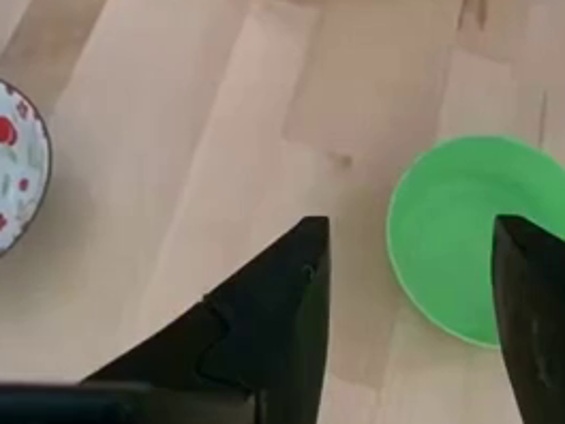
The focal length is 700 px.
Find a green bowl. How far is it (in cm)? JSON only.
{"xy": [480, 178], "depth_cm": 43.4}
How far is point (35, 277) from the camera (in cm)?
39.2
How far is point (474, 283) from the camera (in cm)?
9.0
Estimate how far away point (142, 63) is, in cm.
45.7
